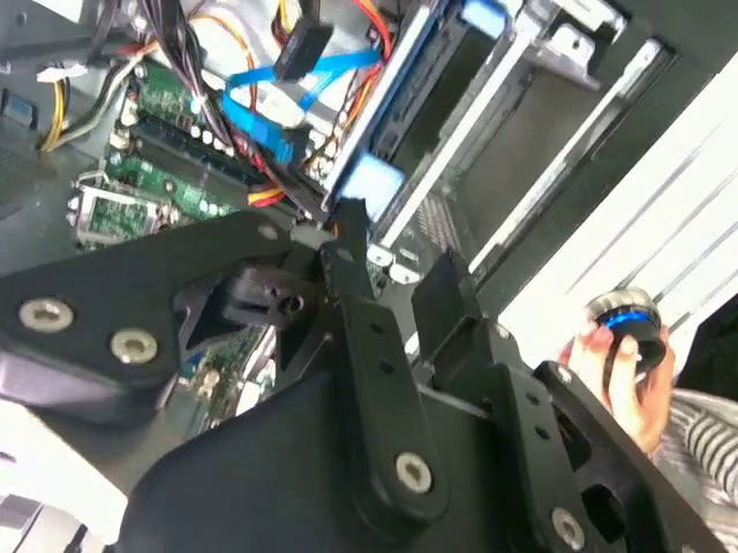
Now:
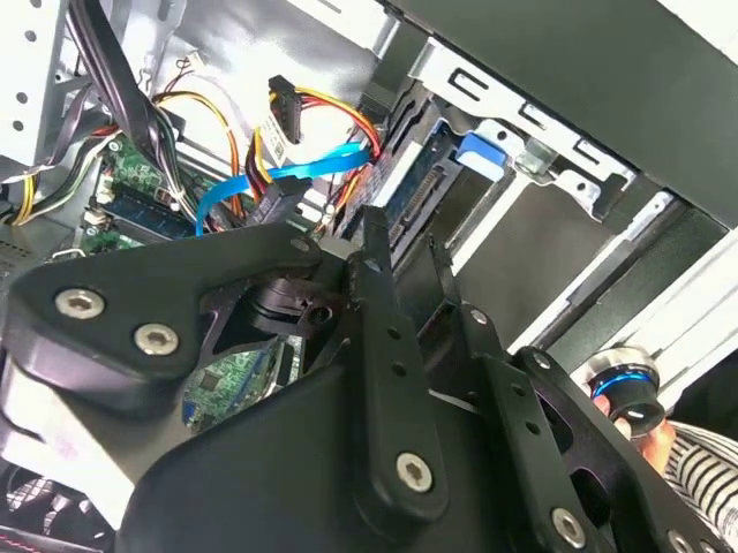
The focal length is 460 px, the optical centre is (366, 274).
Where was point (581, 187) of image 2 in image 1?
[576, 45]
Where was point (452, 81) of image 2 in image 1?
out of view
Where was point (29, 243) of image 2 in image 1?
[56, 167]
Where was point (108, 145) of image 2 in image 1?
[134, 71]
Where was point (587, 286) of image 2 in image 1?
[583, 144]
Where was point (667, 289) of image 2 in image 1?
[656, 144]
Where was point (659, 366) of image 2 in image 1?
[659, 308]
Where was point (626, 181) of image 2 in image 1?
[616, 32]
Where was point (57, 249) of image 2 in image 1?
[83, 173]
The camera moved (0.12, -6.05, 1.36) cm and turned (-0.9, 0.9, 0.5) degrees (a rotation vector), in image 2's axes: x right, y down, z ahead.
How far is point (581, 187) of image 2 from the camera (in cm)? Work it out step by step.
In image 1: (576, 45)
Lens distortion: small
Without the rotation = (576, 45) rotated by (0.9, -0.9, -0.5) degrees = (567, 36)
Disparity in y = 36 - 187 = -151 px
Pixels from centre = 36 - 274 = -238 px
Depth = (focal length * move down - pixels from centre * move ahead) / disparity = (460 * (-6.05) - (-238) * 1.36) / (-151) = (-2783 - (-323.68)) / (-151) = -2459.32 / (-151) = 16.3 cm
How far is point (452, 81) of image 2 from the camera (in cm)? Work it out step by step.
In image 1: out of view, so can't triangulate
Estimated depth: about 13.3 cm
